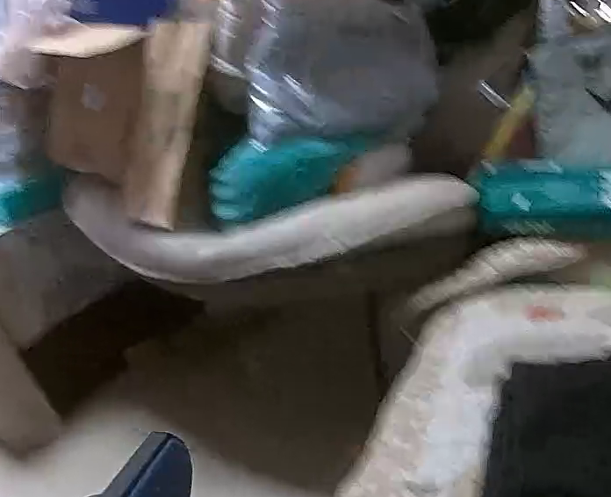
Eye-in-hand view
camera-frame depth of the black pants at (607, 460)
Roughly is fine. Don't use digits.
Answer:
Two hundred eighty millimetres.
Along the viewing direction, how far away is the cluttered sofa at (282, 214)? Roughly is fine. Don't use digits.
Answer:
Seven hundred forty-four millimetres.
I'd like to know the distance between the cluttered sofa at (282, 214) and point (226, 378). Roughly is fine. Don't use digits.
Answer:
Five hundred eighty millimetres.
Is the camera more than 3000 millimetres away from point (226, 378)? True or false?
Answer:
False.
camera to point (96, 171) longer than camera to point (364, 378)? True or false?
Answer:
False.
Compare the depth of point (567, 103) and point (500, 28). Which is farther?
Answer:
Point (500, 28).
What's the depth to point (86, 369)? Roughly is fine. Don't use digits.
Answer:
One thousand one hundred sixty-seven millimetres.
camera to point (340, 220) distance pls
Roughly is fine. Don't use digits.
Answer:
Six hundred eighty-four millimetres.
